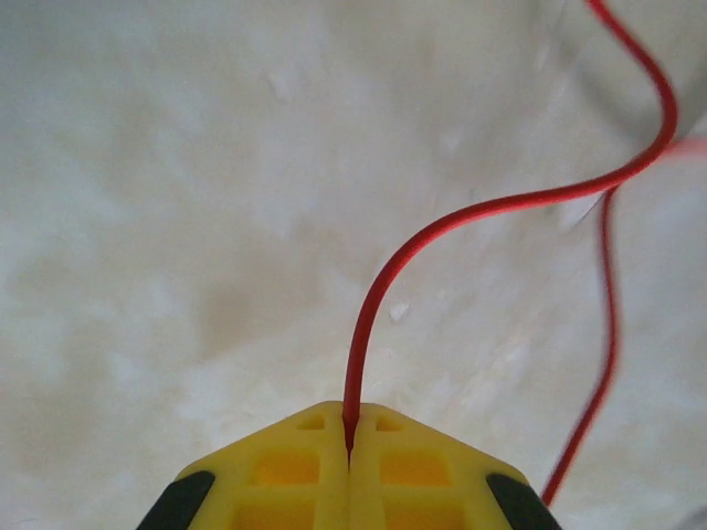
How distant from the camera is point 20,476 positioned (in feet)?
0.502

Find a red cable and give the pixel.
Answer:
[464, 215]

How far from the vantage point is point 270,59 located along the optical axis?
13.5 cm

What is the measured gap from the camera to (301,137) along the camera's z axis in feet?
0.449

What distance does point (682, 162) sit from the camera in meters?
0.131

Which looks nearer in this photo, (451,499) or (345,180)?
(451,499)

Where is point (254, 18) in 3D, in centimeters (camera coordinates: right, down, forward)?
(-2.9, -7.8, 13.4)

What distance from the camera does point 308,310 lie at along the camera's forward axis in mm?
142

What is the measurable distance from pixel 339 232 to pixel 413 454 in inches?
3.18

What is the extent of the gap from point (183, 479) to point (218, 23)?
0.131 meters

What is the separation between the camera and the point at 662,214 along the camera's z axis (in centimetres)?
13.3

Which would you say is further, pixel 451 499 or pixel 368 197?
pixel 368 197

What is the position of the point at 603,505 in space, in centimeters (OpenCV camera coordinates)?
(8.5, 7.8, 14.2)

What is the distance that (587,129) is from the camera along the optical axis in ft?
0.432

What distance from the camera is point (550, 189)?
0.134 meters

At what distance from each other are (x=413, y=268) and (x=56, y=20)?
13.9 centimetres

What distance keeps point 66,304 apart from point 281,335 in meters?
0.074
